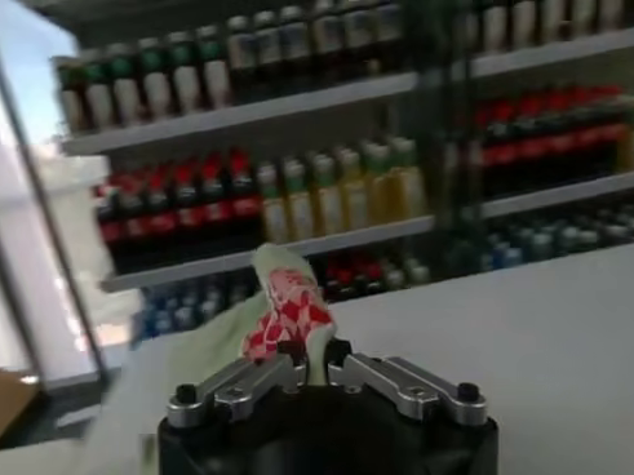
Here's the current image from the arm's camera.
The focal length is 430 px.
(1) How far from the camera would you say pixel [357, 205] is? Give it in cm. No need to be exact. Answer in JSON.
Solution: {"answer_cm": 112}
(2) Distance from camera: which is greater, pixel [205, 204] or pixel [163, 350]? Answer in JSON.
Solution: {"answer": "pixel [205, 204]"}
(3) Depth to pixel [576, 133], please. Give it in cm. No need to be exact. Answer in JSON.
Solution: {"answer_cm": 115}
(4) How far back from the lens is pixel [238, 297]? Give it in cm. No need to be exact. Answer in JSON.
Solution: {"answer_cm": 121}
